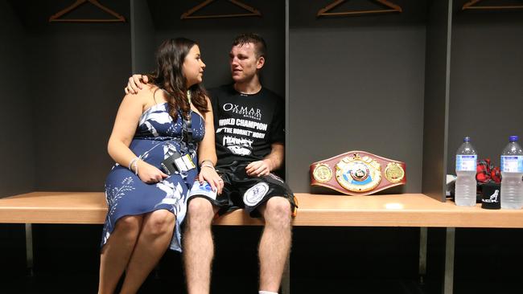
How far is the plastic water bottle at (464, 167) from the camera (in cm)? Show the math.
Edges: (467, 136), (465, 206)
Physical size ≈ 35.4 cm
Size in the image = sqrt((467 - 465)^2 + (206 - 136)^2) = 70 px
Focal length ≈ 410 px
Distance = focal length * physical size / size in the image = 410 * 35.4 / 70 = 207.3 cm
